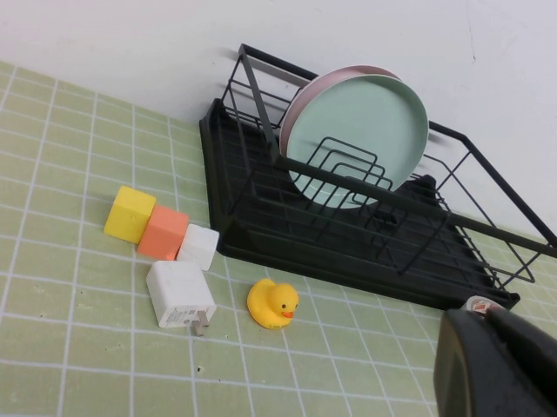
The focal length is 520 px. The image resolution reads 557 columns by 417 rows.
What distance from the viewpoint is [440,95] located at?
2.712 ft

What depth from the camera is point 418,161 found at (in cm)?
72.2

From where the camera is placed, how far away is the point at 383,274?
625 millimetres

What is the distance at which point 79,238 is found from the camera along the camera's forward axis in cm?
48.2

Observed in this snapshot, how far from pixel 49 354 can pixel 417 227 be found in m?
0.596

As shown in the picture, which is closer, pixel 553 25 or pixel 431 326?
pixel 431 326

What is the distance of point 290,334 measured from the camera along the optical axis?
0.505 meters

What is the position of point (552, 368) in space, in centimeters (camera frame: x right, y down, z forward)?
(4.5, 2.5, 8.6)

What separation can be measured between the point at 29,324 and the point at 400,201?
366 mm

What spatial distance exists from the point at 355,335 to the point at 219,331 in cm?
15.7

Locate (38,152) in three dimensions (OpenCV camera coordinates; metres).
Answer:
(-0.248, -0.067, 0.556)

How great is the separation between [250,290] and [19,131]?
30.2 centimetres

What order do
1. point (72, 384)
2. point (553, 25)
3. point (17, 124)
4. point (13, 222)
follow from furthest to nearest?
point (553, 25)
point (17, 124)
point (13, 222)
point (72, 384)

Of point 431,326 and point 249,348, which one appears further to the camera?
point 431,326

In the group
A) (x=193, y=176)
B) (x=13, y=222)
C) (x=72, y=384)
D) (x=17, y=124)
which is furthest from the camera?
(x=193, y=176)

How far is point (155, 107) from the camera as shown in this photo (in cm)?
75.0

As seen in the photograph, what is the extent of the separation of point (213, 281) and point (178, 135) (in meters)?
0.281

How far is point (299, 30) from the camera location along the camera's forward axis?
2.383ft

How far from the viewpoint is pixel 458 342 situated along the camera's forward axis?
9.7cm

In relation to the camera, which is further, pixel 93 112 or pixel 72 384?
pixel 93 112

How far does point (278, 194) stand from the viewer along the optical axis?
678mm

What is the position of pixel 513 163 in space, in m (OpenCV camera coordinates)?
(0.420, -0.093, 0.933)

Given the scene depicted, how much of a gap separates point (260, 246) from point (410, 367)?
200 mm
